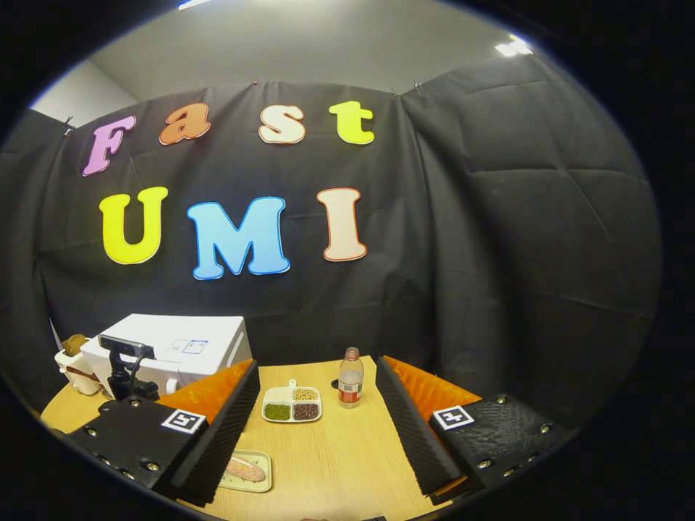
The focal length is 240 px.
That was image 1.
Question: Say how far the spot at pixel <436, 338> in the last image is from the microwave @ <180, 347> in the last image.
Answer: ~81.9 cm

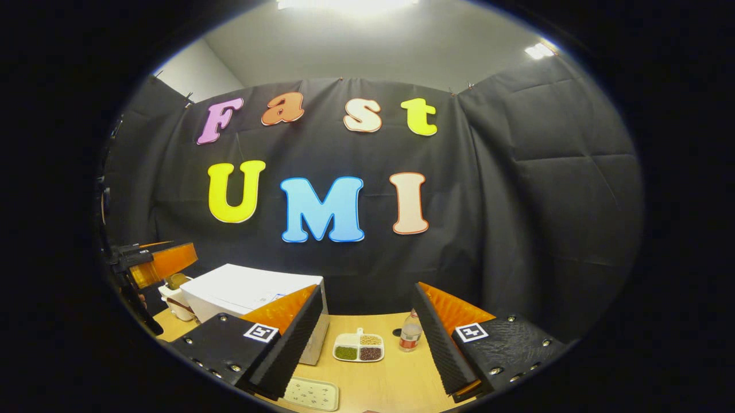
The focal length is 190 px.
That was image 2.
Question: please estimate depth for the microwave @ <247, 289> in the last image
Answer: It's about 38.2 cm away.

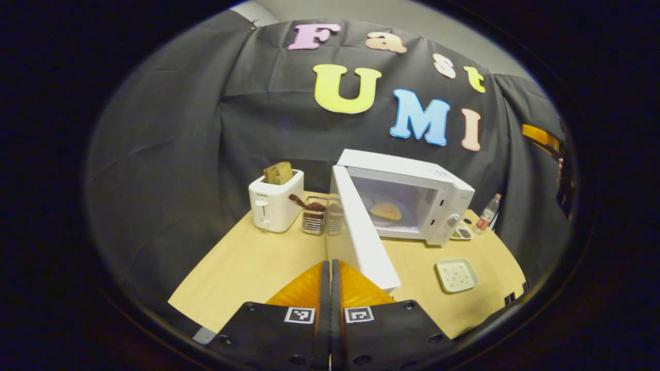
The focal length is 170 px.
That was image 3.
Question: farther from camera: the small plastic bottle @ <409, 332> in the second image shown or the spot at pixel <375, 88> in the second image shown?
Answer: The spot at pixel <375, 88> in the second image shown is the farther one.

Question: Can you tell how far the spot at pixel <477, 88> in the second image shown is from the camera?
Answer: Roughly 61.9 cm from the viewpoint.

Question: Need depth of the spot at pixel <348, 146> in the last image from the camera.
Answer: It's roughly 80.4 cm from the lens.

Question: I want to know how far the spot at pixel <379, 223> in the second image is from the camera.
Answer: The camera is 78.0 cm from the spot at pixel <379, 223> in the second image.

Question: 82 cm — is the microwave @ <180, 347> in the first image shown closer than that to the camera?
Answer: yep

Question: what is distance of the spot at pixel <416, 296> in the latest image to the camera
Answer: Maybe 30.2 cm.

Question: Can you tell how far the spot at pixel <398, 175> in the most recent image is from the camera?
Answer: Depth: 42.1 cm.

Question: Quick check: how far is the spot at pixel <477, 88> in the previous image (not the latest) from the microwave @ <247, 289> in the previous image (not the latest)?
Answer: The distance is about 133.7 cm.

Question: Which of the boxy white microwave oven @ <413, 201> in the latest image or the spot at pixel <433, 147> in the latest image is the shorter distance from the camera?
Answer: The boxy white microwave oven @ <413, 201> in the latest image is closer to the camera.

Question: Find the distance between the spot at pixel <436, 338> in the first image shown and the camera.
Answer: Around 79.3 cm.

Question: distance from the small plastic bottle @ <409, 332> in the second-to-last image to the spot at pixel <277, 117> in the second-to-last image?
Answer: About 110.3 cm, straight-line.

